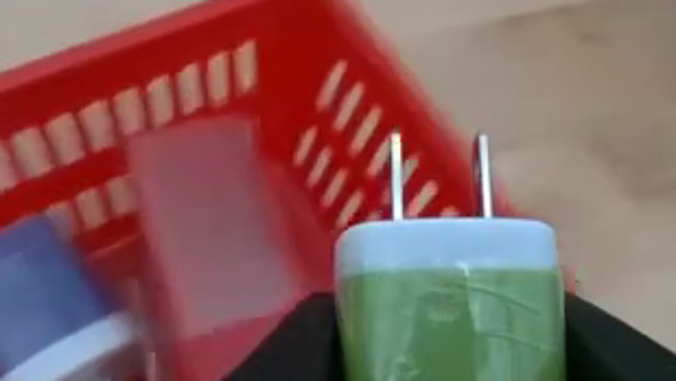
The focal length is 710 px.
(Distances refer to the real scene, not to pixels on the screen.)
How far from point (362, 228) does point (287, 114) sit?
0.090m

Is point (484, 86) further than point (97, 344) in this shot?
Yes

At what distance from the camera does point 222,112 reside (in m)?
0.166

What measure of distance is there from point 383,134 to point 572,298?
66mm

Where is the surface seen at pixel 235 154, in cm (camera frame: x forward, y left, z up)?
(14.8, 2.1, 0.7)

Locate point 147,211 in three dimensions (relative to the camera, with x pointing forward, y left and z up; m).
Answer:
(0.142, 0.037, -0.004)

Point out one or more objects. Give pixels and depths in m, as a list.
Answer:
- green charger plug (451,366): 0.082 m

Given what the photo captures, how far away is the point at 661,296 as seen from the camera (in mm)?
199

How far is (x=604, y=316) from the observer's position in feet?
0.306

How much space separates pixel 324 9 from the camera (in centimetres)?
15.6

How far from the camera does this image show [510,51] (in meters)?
0.231

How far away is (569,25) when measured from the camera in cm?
24.2

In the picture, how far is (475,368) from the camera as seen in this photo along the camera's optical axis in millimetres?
82

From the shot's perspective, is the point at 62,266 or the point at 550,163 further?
the point at 550,163

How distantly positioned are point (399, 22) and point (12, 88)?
0.424 ft

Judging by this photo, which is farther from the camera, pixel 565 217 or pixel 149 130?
pixel 565 217

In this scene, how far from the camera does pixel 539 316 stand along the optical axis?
8.5 cm
